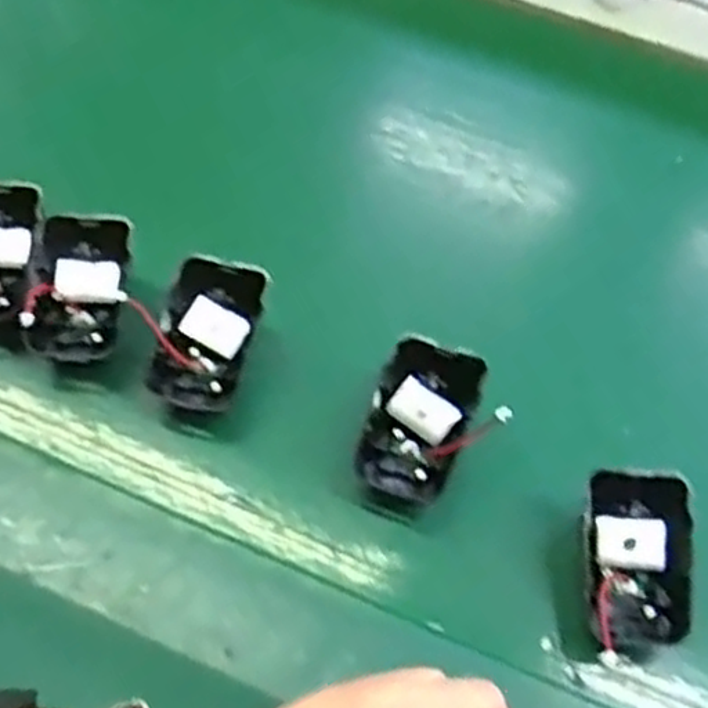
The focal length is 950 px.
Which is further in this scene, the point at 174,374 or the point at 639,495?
the point at 174,374

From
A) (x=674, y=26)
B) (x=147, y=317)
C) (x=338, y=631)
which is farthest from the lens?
(x=674, y=26)

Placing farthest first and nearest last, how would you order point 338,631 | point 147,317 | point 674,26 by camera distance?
point 674,26 > point 147,317 > point 338,631

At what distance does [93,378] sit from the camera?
0.440 m

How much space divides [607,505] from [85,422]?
237 mm

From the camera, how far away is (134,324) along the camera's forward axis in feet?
1.433

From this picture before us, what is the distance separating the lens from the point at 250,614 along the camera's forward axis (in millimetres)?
384

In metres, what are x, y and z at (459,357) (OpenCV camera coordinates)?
(0.047, 0.002, 0.420)

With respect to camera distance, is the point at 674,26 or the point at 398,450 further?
the point at 674,26

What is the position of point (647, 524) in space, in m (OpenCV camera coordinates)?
(0.123, 0.072, 0.394)

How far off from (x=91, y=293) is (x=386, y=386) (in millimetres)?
157

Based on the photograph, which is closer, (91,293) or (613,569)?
(613,569)

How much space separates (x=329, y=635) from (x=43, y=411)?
6.78 inches

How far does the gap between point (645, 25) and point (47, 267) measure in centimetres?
40.3

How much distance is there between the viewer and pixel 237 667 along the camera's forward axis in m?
0.373

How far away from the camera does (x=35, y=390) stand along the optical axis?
17.72 inches

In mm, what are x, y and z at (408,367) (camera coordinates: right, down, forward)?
(24, 6, 423)

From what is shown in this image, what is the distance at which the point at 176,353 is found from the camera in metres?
0.442

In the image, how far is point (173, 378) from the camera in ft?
1.442

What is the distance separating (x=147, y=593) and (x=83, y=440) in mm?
86

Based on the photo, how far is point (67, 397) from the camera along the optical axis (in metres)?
0.447

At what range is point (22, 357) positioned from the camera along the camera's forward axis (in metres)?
0.456
